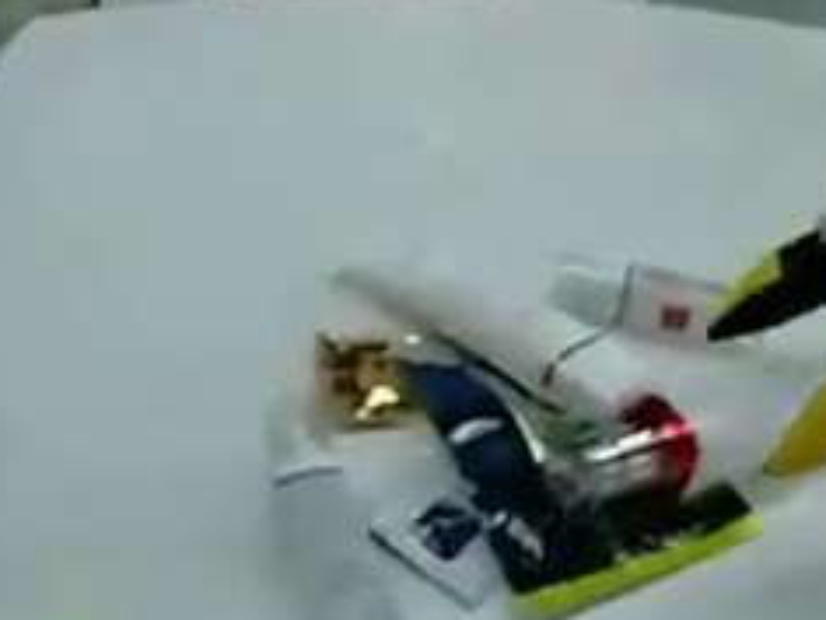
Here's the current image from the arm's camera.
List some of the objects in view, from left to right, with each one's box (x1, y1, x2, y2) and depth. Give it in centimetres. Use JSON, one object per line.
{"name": "gold foil packet", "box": [312, 336, 424, 431], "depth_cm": 33.9}
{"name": "white tube", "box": [336, 266, 658, 424], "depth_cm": 33.3}

